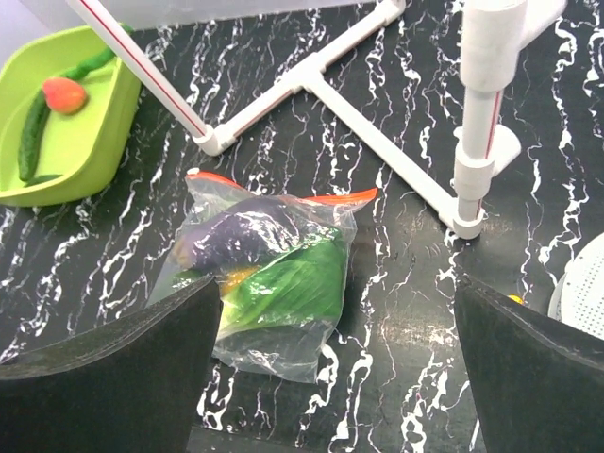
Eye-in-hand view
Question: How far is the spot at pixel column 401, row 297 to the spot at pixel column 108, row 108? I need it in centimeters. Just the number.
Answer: 55.2

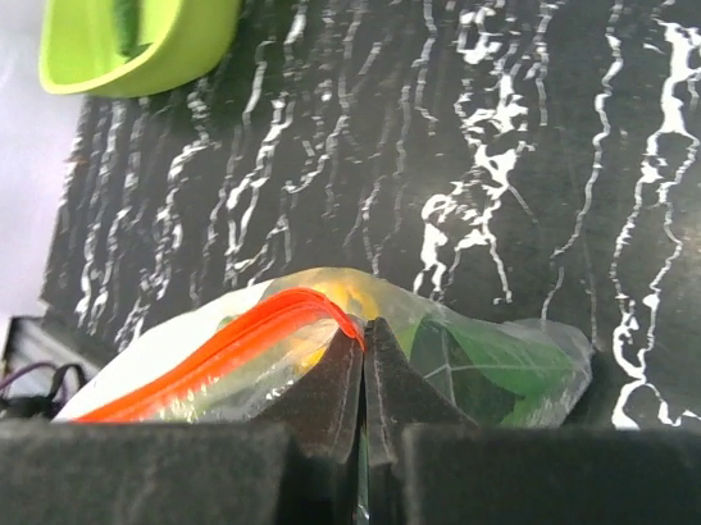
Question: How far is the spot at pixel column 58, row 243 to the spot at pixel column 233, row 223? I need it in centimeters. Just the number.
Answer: 35.2

